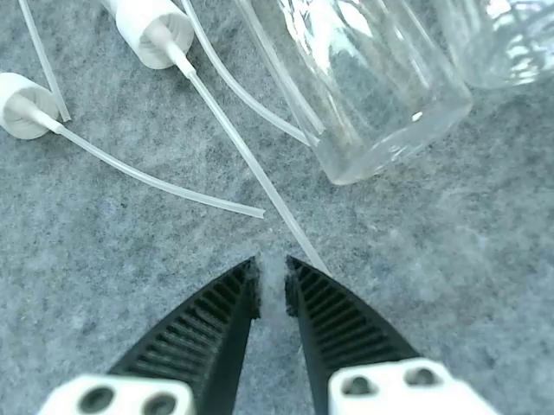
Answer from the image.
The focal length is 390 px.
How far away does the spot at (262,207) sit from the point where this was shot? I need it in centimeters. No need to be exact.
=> 14 cm
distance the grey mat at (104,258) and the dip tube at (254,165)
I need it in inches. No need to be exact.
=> 3 in
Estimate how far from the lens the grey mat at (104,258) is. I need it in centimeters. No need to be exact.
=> 16 cm
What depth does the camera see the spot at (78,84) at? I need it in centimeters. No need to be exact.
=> 16 cm
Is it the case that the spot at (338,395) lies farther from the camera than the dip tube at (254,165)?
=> no
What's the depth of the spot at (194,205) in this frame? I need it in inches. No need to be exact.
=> 6 in
